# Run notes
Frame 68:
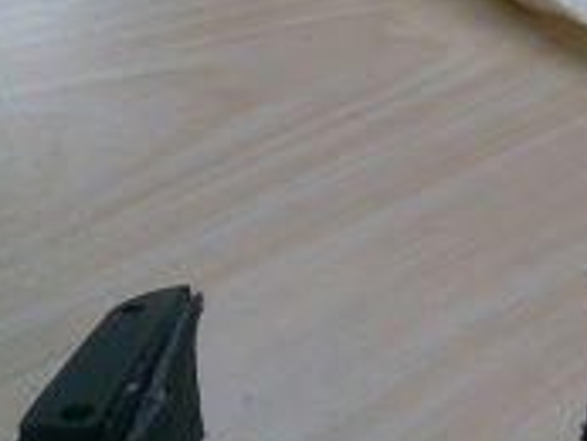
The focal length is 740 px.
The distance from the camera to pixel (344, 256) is 7.6 inches.
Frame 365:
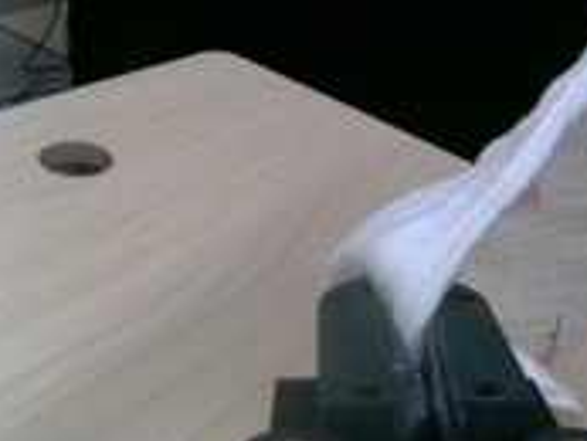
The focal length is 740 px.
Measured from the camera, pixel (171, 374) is 14.4 inches away.
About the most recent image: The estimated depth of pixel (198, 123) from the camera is 23.4 inches.
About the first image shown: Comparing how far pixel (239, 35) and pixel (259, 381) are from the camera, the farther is pixel (239, 35).
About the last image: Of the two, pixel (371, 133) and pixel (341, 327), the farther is pixel (371, 133).
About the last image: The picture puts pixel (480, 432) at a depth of 2.9 inches.
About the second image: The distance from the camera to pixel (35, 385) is 13.6 inches.
